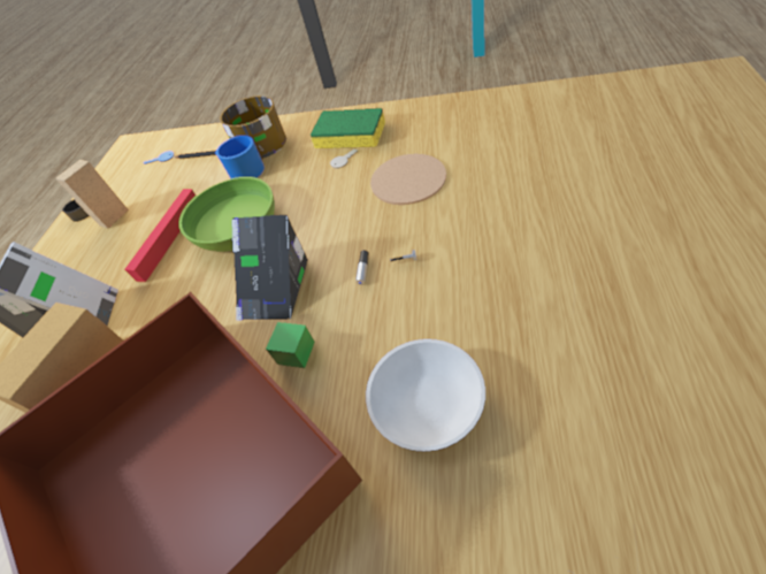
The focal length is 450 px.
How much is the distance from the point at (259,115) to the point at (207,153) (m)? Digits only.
0.102
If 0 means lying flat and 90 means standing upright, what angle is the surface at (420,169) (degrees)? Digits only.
0
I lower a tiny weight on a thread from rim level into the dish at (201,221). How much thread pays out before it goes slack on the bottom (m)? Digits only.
0.023
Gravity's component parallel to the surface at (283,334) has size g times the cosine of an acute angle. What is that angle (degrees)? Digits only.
90
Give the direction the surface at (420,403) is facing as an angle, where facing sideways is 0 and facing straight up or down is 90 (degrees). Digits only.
90
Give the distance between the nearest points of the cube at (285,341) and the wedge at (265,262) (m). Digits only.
0.024
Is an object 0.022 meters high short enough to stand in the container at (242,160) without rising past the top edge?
yes
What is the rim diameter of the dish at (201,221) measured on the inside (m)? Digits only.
0.119
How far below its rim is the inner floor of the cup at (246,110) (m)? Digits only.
0.052
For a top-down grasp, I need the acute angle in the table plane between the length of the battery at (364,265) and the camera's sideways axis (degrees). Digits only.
85
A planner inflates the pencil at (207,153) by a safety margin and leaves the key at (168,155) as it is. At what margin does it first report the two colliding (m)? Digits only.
0.007
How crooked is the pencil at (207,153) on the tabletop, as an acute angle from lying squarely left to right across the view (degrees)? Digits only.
5
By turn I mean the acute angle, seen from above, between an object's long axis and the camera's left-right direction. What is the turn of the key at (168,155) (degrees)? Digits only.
22
